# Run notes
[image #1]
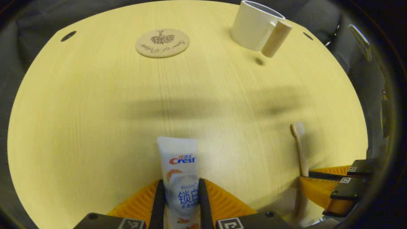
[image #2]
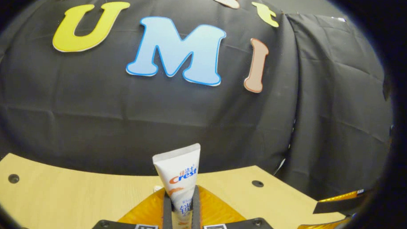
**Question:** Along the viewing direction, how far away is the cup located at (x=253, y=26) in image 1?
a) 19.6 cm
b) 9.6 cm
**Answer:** a

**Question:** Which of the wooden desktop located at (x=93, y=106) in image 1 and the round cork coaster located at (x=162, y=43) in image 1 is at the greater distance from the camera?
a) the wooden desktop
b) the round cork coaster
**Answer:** b

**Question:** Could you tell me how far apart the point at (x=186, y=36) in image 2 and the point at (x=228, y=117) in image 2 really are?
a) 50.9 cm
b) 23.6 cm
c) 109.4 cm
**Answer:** a

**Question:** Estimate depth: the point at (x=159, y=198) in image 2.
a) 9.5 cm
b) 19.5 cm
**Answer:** a

